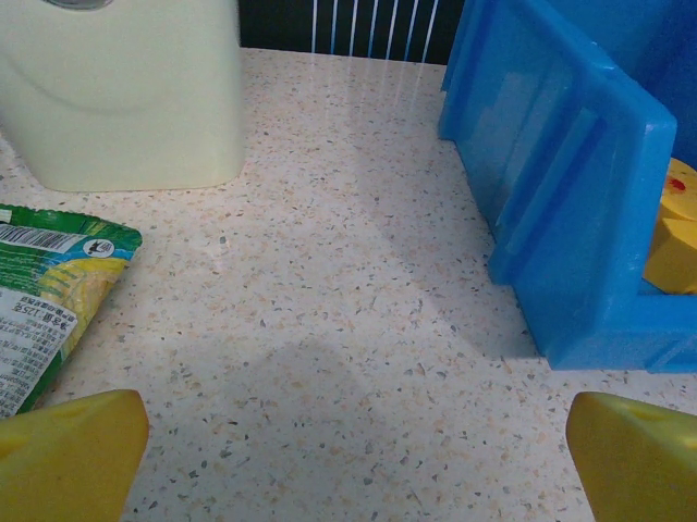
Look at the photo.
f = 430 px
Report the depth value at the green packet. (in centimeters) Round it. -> It's about 17 cm away.
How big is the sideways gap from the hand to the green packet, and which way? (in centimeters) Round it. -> Looks like 12 cm to the left.
